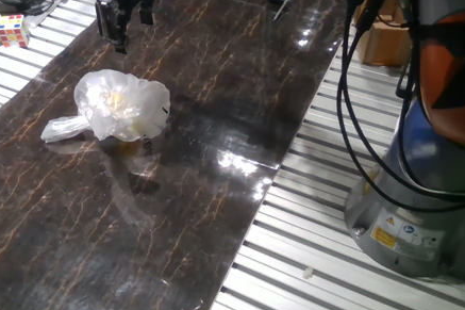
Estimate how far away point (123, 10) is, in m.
0.76
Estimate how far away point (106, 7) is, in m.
0.72
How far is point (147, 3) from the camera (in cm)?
83.1
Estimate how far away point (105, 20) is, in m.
0.74
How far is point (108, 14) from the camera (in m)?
0.73
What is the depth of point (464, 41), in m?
0.47
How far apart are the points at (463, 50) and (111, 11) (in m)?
0.47
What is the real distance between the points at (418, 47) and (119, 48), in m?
0.46
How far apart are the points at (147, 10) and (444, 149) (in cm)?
52.4
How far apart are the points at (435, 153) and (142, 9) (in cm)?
52.5
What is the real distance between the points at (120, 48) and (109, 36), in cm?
4.3
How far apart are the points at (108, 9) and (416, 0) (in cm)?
42.1
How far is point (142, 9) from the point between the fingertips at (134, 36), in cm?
5.1
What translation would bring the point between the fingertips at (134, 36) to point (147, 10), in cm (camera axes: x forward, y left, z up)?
0.3, -2.2, 4.6
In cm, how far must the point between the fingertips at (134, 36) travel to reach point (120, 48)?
5.3
